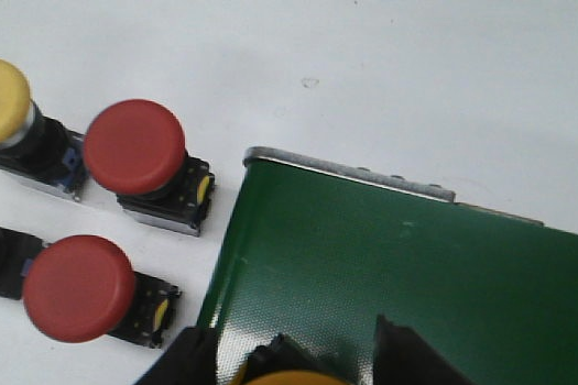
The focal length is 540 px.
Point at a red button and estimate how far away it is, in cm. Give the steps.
Location: (80, 281)
Endpoints: (28, 314), (129, 263)
Size in the image = √((129 − 28)² + (314 − 263)²) = 113 px
Real size ≈ 3.8 cm
Distance from the camera = focal length × real size / size in the image = 540 × 3.8 / 113 = 18.2 cm
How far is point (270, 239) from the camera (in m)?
0.195
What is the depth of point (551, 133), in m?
0.276
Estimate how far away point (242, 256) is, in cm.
19.5
